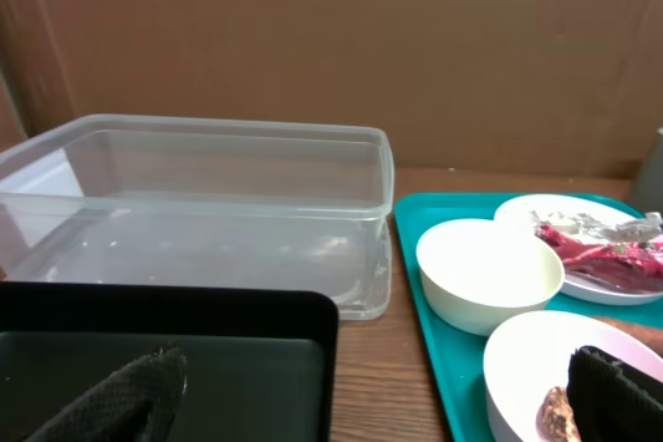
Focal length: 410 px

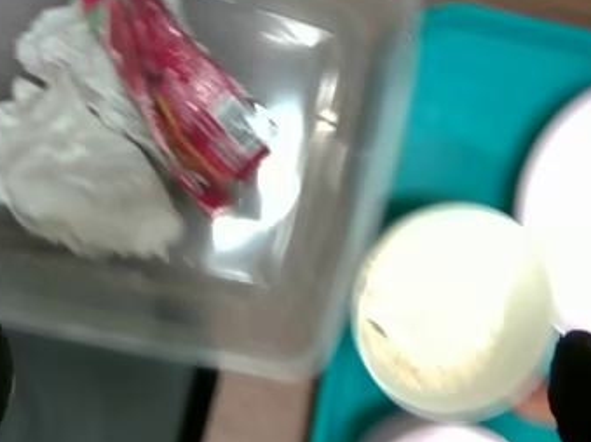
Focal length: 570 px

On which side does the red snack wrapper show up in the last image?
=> left
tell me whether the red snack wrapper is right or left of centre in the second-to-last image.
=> right
